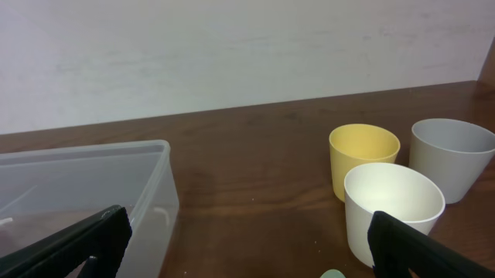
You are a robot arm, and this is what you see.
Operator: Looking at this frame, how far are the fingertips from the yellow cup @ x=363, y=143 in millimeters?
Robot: 262
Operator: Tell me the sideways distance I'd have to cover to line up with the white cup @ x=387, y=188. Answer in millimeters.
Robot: right by 139
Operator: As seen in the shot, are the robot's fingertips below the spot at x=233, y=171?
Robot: yes
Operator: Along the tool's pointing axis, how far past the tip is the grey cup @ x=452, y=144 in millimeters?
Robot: 202
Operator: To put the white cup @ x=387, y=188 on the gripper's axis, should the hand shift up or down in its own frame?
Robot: down
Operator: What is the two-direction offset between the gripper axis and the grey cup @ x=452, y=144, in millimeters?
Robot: right by 251 / down by 61
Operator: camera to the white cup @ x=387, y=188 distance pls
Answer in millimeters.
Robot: 245
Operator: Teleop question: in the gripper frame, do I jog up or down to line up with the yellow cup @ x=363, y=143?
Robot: down
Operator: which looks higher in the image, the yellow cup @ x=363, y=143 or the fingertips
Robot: the yellow cup @ x=363, y=143
